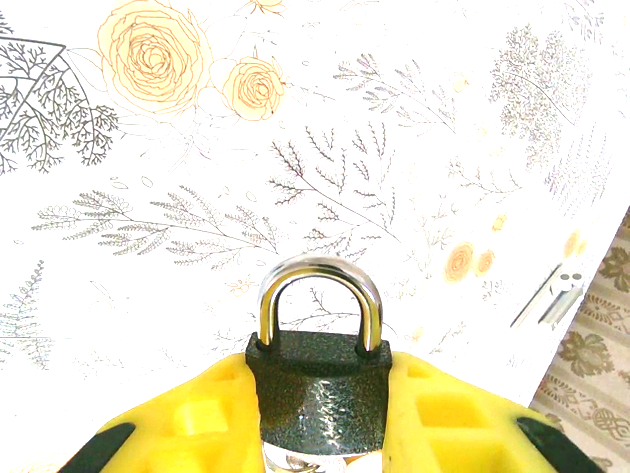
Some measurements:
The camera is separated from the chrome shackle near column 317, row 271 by 77 mm.
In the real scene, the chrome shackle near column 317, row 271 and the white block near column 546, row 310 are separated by 444 mm, point to point.
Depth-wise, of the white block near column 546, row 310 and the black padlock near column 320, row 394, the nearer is the black padlock.
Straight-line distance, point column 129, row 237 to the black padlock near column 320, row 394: 117 mm.
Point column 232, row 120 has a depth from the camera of 167 mm.
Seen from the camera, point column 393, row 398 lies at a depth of 71 mm.
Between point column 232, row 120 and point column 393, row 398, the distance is 136 mm.
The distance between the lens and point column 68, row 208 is 143 mm.
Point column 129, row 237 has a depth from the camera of 159 mm.
